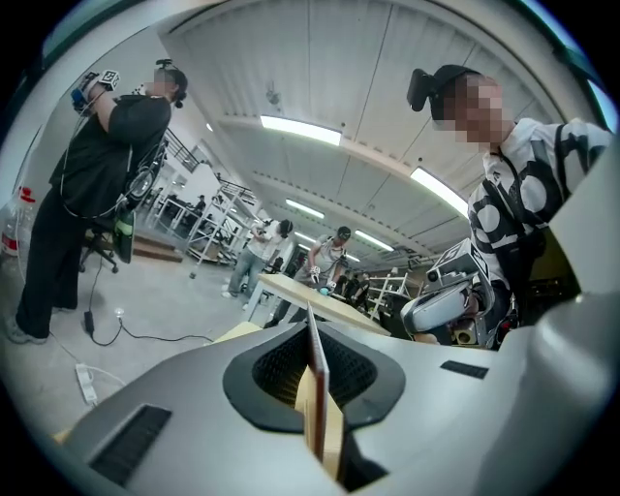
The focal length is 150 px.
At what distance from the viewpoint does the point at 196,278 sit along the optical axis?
2048mm

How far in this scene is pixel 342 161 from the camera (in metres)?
2.254

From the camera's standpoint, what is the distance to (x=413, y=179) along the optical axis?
1683 mm

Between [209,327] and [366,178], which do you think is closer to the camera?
[209,327]

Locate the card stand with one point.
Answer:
(319, 407)

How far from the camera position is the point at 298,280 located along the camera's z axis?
74.38 inches

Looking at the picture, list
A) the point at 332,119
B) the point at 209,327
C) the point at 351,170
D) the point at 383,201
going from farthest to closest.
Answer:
the point at 383,201 → the point at 351,170 → the point at 332,119 → the point at 209,327

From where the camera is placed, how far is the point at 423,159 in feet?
4.794

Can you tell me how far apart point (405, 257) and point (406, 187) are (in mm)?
2798

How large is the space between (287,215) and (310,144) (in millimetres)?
3256

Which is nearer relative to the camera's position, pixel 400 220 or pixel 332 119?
pixel 332 119

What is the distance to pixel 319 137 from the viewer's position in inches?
61.96

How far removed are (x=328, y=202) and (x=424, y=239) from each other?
269.9 cm

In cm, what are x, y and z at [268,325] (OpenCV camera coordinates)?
(-52.2, 96.0, 179.0)

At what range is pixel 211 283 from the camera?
7.411ft

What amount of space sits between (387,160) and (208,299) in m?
3.128

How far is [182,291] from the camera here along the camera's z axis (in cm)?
145.7

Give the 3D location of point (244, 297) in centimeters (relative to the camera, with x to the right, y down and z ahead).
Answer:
(-112.9, 80.5, 242.1)
